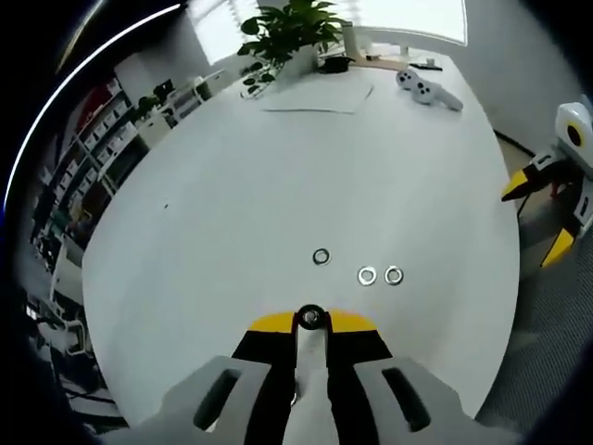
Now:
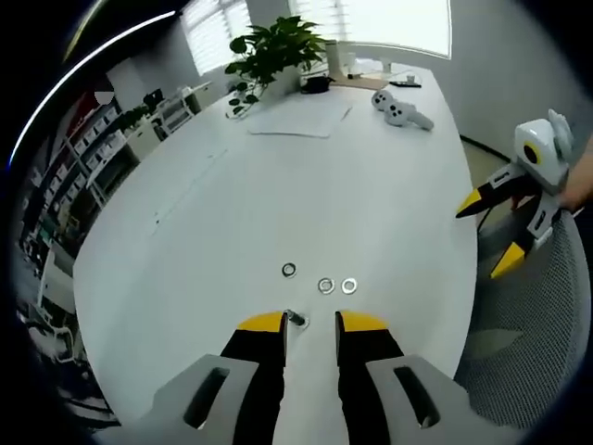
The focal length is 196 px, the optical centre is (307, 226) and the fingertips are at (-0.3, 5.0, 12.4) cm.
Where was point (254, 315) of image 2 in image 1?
[267, 314]
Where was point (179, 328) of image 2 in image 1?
[188, 323]
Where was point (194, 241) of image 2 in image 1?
[207, 228]
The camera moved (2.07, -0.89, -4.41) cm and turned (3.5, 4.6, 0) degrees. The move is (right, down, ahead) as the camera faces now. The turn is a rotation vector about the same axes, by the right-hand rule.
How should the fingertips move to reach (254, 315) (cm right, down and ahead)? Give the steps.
In image 1: (267, 314)
Lens distortion: too large to triangulate
Estimated depth: about 21.8 cm
Right of the camera: about -6.6 cm
Down from the camera: about 11.0 cm
From the fingertips = (right, down, depth) - fingertips = (-6.6, 11.0, 21.8) - (-0.3, 5.0, 12.4) = (-6.3, 6.0, 9.4) cm
Is that point where the fingertips would close? no
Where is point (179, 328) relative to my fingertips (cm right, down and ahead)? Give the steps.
In image 1: (188, 323)
Lens distortion: too large to triangulate
Estimated depth: about 21.3 cm
Right of the camera: about -18.9 cm
Down from the camera: about 15.0 cm
From the fingertips = (right, down, depth) - fingertips = (-18.9, 15.0, 21.3) - (-0.3, 5.0, 12.4) = (-18.6, 10.0, 8.9) cm
Is that point where the fingertips would close? no
